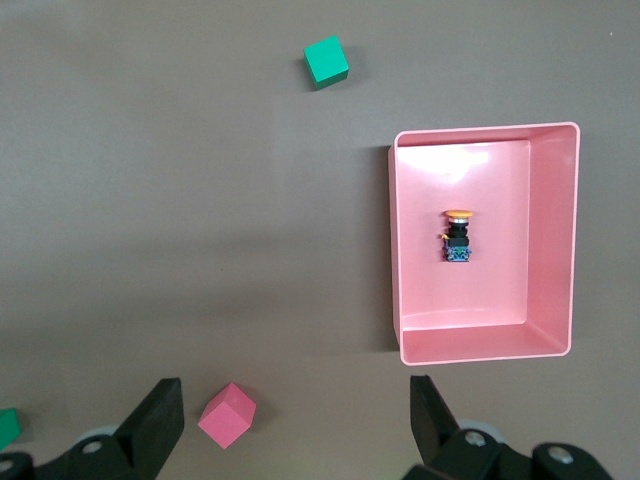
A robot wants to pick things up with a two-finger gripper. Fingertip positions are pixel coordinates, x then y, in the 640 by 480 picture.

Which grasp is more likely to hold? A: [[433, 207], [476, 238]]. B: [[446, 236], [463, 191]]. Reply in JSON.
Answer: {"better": "A", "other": "finger_hits_object"}

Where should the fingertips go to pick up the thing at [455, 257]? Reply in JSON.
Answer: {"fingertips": [[435, 235], [470, 233]]}

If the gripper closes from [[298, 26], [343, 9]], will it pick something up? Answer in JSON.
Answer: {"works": false, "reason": "misses"}

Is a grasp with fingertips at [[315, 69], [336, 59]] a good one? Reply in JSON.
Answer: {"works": false, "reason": "too_narrow"}

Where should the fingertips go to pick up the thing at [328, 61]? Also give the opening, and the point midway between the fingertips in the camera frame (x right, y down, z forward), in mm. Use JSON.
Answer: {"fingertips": [[303, 75], [348, 56]], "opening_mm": 70, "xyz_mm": [5, -255, 558]}

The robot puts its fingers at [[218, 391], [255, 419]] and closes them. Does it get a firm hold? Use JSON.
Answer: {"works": true}

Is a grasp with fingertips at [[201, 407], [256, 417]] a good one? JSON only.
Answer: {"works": true}

